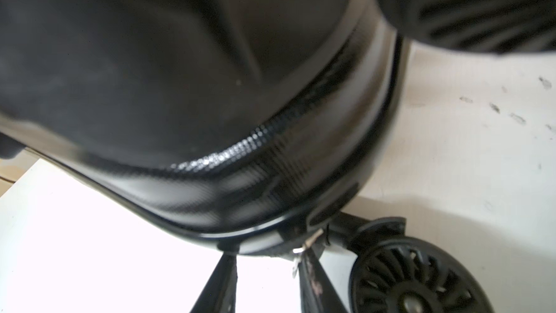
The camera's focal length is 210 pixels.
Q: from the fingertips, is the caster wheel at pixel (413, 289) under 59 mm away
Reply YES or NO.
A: NO.
